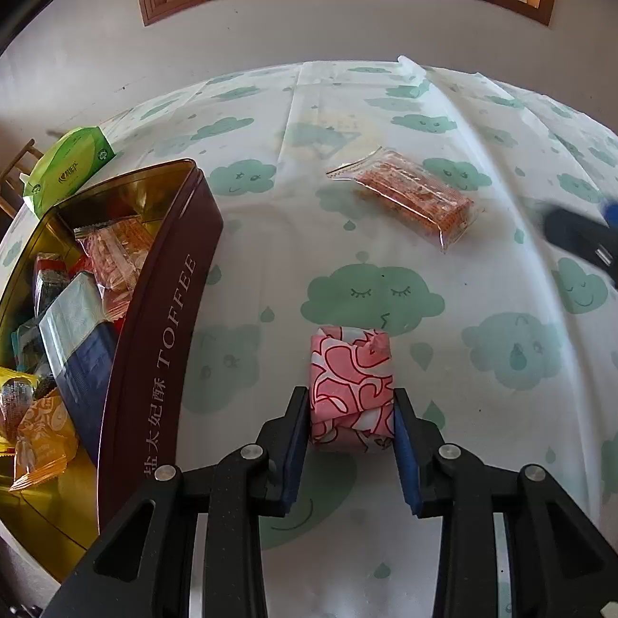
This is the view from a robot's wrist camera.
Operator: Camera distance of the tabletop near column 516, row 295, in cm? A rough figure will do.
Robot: Around 15 centimeters.
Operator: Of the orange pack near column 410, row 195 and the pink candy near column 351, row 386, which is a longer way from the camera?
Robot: The orange pack.
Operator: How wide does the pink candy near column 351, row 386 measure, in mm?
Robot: Around 30 millimeters.
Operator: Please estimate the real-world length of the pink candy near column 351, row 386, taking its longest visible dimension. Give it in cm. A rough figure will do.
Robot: Around 5 centimeters.
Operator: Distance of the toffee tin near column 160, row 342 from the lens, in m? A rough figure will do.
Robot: Around 0.11 meters.
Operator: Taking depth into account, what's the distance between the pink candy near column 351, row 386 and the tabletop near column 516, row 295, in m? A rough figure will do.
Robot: Around 0.12 meters.
